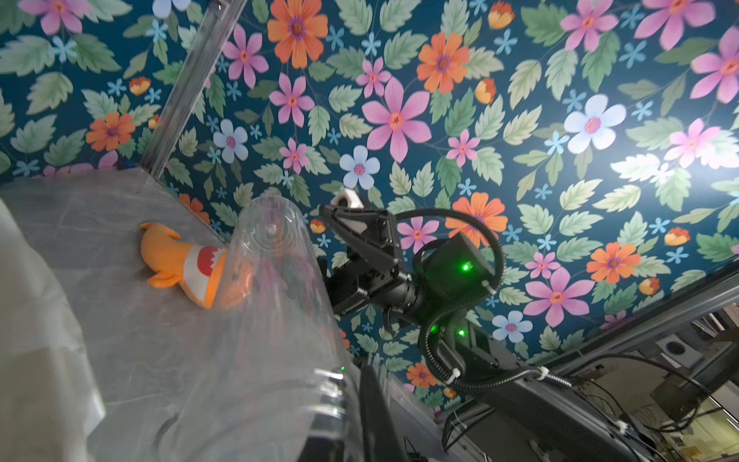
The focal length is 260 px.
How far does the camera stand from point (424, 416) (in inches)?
29.43

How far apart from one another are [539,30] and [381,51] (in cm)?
26.5

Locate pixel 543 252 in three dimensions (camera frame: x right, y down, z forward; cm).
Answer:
(40.5, 4.0, 55.7)

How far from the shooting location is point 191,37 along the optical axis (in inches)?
19.33

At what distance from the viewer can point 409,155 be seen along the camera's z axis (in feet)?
1.762

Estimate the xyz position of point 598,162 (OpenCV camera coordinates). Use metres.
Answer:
(0.452, -0.124, 0.480)

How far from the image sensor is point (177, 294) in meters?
0.472

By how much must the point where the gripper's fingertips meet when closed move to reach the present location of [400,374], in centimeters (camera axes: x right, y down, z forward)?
(12.5, 33.3, 65.0)

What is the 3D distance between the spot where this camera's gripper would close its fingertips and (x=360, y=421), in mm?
28

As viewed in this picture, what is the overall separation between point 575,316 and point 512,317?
0.132 m

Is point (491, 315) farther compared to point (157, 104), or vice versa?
point (491, 315)

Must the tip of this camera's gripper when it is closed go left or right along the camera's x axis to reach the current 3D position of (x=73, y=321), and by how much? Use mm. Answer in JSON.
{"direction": "left", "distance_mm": 140}

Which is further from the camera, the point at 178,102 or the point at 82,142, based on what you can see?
the point at 178,102

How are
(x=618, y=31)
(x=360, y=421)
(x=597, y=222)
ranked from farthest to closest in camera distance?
1. (x=597, y=222)
2. (x=618, y=31)
3. (x=360, y=421)

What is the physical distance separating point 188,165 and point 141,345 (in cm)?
40.7

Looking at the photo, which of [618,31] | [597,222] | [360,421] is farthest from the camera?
[597,222]

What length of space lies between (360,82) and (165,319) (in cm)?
53.2

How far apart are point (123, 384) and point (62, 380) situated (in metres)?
0.328

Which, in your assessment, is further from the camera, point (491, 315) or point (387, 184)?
point (491, 315)

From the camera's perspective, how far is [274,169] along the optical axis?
1.957 ft

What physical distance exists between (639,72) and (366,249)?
56.5cm

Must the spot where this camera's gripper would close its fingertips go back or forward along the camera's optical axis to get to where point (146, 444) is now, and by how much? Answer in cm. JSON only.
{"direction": "forward", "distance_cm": 23.3}

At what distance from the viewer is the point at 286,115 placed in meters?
0.551

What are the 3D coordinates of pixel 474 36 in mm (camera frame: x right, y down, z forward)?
(205, -320, 448)

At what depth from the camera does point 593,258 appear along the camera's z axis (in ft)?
1.783

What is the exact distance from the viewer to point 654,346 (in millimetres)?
561

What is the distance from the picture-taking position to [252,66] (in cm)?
53.0
